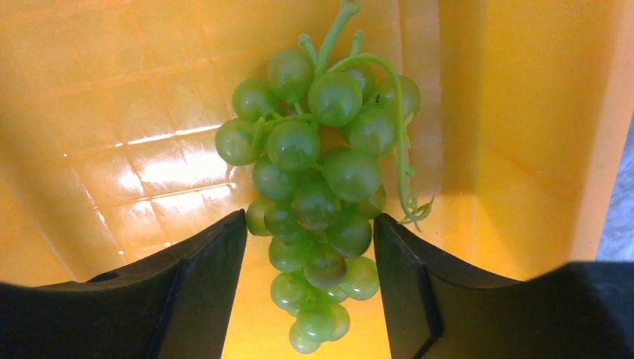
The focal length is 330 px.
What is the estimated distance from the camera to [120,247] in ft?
0.56

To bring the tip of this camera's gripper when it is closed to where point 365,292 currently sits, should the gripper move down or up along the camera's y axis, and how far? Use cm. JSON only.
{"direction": "down", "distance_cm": 3.0}

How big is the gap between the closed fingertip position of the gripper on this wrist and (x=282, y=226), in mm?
25

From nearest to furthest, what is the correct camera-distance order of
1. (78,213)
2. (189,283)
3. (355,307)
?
1. (189,283)
2. (78,213)
3. (355,307)

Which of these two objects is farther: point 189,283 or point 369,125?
point 369,125

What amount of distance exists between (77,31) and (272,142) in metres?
0.09

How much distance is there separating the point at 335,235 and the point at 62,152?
0.424 ft

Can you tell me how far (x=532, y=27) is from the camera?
0.331 feet

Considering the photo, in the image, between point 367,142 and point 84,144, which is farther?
point 84,144

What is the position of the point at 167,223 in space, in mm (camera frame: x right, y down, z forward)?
(-79, 23, 165)

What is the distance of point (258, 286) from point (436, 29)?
6.21 inches

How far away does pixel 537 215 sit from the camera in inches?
4.65

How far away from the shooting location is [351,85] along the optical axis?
10.7 centimetres

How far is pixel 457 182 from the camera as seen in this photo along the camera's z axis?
0.16m

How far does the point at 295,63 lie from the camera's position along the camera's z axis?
11.4 centimetres

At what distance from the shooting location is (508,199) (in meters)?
0.13

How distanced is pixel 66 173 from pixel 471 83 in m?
0.19

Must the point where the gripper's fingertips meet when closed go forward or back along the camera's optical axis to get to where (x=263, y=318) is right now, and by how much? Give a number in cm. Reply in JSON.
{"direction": "forward", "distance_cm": 5.0}

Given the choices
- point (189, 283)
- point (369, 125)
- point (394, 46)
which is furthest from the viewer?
point (394, 46)

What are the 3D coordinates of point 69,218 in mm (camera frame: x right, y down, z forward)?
(-126, 20, 160)

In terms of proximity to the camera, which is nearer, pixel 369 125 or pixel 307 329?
pixel 369 125

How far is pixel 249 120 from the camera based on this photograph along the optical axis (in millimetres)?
124

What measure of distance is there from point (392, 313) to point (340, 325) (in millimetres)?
46

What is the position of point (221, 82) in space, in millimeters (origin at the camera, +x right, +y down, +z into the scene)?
(-42, -40, 136)

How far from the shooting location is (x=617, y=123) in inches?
3.39

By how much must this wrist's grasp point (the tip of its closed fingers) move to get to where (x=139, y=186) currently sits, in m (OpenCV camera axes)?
(-0.082, -0.015, 0.006)

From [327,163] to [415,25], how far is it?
67mm
